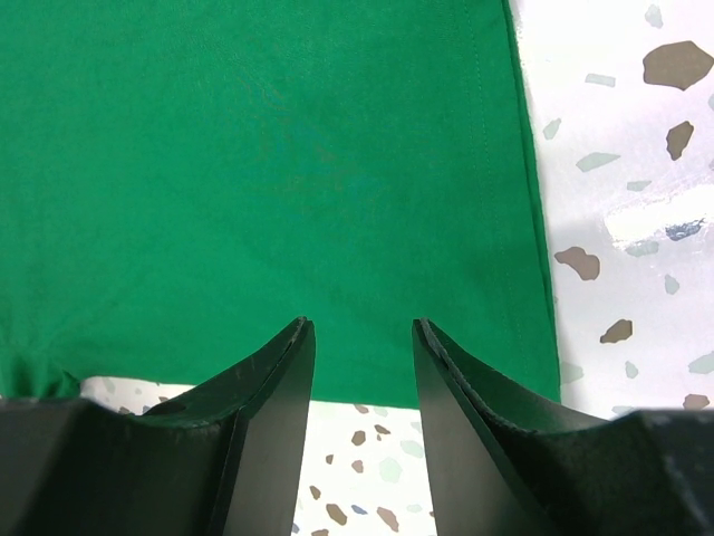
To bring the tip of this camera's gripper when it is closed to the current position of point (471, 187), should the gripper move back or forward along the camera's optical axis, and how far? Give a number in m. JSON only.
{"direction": "forward", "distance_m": 0.048}

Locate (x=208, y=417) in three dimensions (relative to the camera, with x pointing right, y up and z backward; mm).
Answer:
(-24, -22, -67)

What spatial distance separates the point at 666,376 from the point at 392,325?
128 mm

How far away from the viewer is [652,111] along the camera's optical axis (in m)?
0.163

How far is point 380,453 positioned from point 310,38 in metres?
0.234

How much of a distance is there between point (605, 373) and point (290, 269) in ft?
0.553

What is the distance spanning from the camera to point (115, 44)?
0.249 meters

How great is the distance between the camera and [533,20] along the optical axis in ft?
0.552

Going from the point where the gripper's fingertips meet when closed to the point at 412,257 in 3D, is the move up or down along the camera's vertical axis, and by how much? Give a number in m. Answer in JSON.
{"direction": "up", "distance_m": 0.027}

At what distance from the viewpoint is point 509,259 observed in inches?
7.91

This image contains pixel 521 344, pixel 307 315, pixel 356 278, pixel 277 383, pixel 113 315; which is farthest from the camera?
pixel 113 315

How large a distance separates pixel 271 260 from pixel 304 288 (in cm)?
2.5

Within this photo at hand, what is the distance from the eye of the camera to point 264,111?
0.225 meters

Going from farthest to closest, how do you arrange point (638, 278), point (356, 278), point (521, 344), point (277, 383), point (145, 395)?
point (145, 395), point (356, 278), point (521, 344), point (638, 278), point (277, 383)

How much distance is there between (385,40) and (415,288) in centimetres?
11.6

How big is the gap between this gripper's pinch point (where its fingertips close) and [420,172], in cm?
9.0

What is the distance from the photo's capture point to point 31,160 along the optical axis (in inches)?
12.13

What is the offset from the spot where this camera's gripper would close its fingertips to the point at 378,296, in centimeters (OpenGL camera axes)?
(0.8, 0.6, -8.5)

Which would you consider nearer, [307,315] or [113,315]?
[307,315]

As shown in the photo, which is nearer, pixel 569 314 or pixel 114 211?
pixel 569 314

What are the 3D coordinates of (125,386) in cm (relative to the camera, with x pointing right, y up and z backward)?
(-19.7, -9.2, -35.7)

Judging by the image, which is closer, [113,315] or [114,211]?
[114,211]

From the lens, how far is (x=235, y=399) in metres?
0.080

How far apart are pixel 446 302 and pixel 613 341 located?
0.250ft

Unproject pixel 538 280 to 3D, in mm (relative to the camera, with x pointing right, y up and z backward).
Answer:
(78, -3, -198)

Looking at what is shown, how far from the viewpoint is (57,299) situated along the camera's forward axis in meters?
0.350

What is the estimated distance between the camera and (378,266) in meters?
0.228
